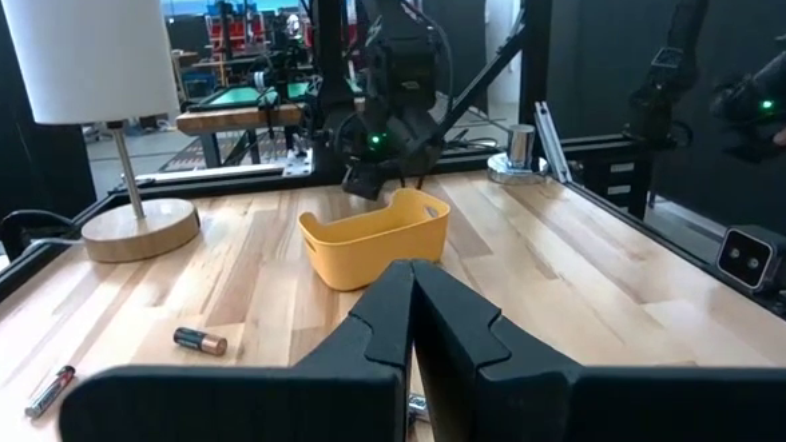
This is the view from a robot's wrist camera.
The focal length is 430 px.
> Would moving the gripper 30 cm in its pointing direction leave it still before the battery located at (210, 343)?
nope
> How close are the fingertips to the yellow tray located at (356, 243), distance-wise?
around 29.3 cm
> State the up/down offset of the battery located at (210, 343) from the gripper's pointing line in the gripper frame.
down: 17.9 cm
> The battery located at (210, 343) is on the left or the right of the end effector?
left
